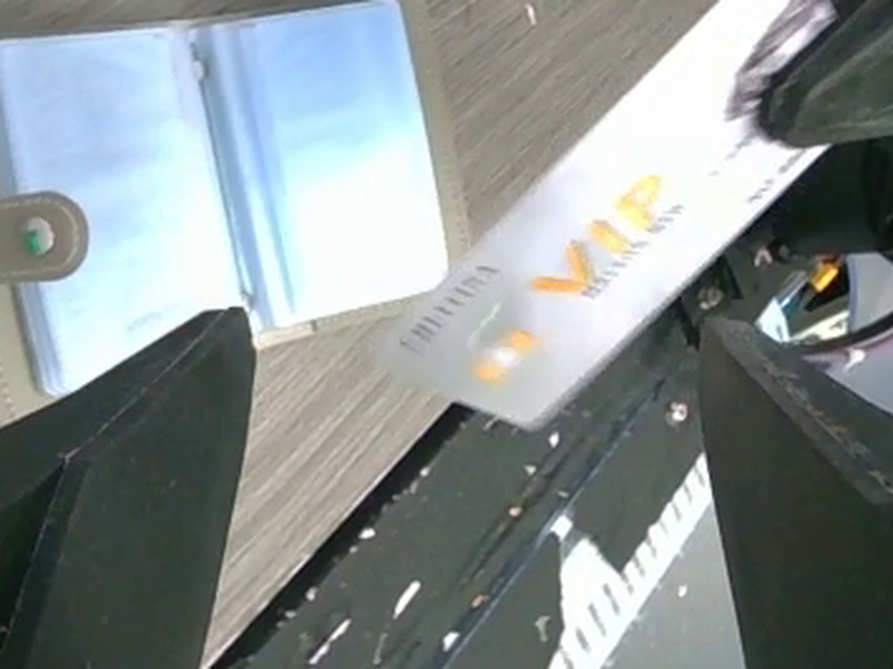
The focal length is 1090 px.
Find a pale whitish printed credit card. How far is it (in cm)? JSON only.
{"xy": [672, 172], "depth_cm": 17.1}
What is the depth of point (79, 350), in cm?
28.9
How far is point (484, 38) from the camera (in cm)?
42.2
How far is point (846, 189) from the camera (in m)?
0.493
